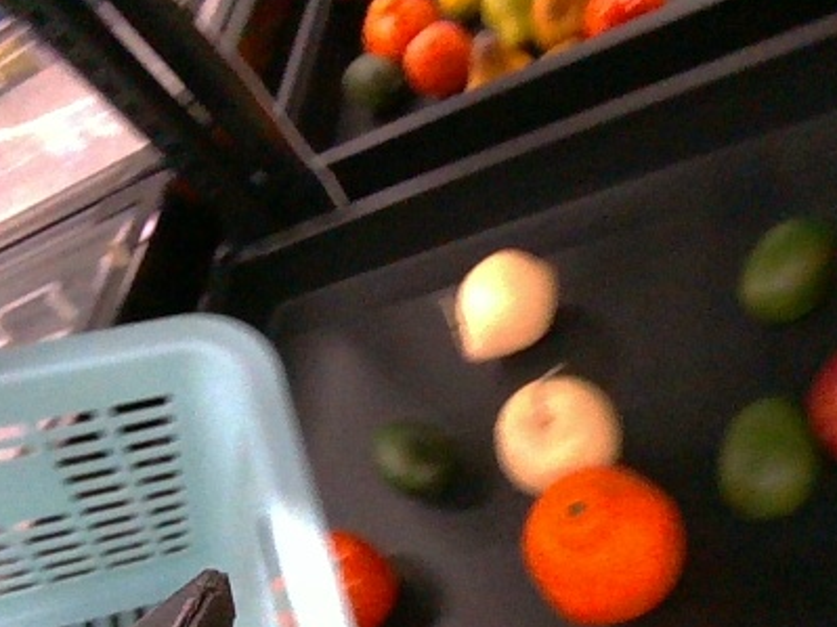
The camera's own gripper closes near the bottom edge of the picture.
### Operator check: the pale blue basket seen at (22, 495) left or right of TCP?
left

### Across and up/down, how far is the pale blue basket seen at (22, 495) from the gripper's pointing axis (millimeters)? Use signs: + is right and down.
[-217, 146]

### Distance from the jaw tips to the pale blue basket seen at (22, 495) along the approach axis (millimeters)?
225

